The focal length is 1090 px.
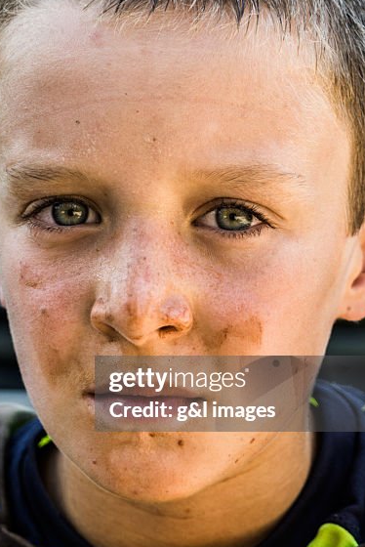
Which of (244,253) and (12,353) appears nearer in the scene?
(244,253)

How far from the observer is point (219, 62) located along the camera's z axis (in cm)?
129

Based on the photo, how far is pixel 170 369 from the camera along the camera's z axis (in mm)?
1286

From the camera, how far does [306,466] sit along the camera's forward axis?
1600 mm

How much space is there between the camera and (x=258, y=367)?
1339 millimetres

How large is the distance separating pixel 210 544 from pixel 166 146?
59 centimetres

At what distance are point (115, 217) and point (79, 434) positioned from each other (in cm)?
28

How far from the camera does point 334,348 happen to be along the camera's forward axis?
2.68m

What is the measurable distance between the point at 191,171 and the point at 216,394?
267mm

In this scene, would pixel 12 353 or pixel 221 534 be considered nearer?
pixel 221 534

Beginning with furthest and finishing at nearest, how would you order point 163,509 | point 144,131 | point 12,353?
point 12,353, point 163,509, point 144,131

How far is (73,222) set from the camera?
1333mm

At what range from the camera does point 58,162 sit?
1.31 metres

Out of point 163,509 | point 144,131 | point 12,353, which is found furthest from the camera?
point 12,353

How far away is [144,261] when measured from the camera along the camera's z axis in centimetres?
124

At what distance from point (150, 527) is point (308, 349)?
0.35 metres

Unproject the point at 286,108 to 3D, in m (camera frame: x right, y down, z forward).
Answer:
(0.13, -0.20, 1.32)

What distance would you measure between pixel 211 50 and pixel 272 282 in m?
0.29

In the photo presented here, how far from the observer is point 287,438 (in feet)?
5.06

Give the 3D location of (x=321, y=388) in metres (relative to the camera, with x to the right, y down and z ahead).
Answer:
(0.22, 0.18, 1.72)

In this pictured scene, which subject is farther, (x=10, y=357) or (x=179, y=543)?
(x=10, y=357)

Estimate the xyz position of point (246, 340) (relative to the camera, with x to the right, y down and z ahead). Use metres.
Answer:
(0.08, 0.08, 1.31)

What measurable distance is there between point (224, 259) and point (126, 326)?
0.48ft
